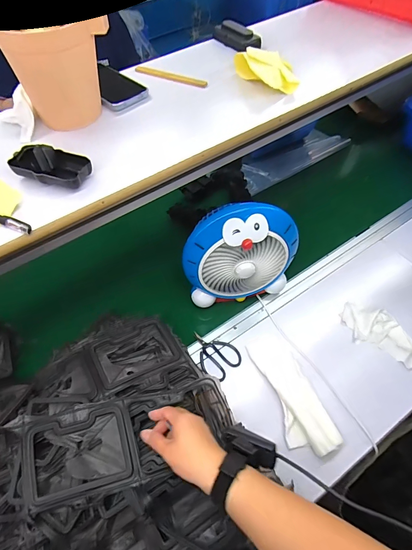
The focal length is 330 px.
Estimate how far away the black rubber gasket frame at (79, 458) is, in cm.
51.3
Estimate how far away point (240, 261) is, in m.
0.642
